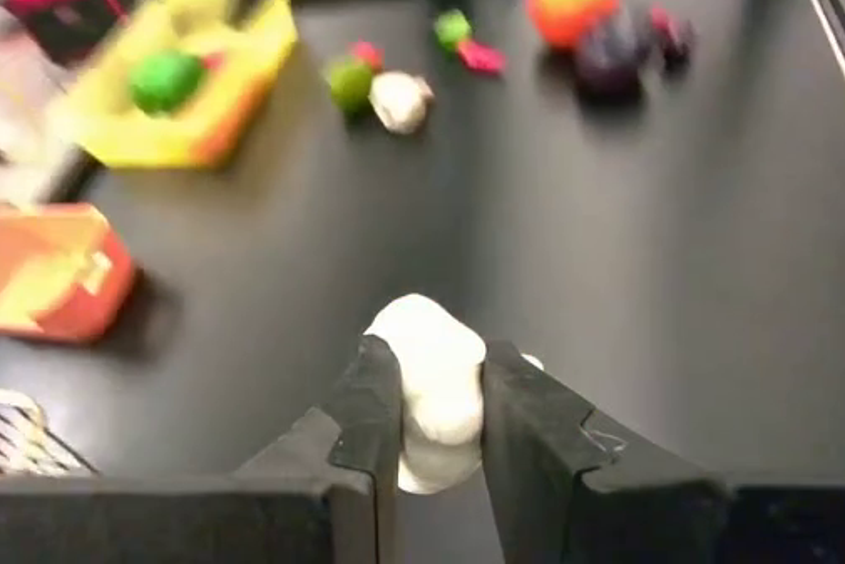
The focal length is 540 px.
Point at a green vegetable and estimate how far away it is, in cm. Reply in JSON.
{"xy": [168, 72], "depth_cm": 55.4}
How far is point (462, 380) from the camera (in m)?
0.097
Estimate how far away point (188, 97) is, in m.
0.563
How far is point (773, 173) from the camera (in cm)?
38.9
